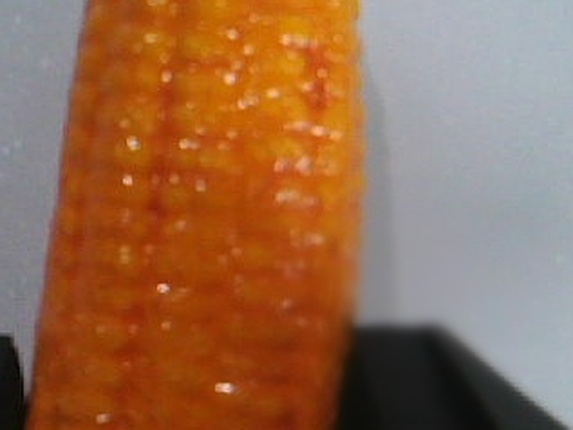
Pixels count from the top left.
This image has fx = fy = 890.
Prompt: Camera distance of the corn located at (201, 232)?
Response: Looks like 9.6 cm.

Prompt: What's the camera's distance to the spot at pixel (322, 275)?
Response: 10.1 cm, roughly.

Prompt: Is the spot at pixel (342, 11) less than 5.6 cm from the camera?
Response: no

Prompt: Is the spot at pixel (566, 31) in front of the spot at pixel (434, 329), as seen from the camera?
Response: no

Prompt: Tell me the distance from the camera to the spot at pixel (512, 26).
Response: The spot at pixel (512, 26) sits about 15.3 cm away.

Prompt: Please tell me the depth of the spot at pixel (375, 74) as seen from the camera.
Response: Estimated at 15.1 cm.

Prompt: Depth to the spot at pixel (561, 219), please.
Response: 15.7 cm from the camera.

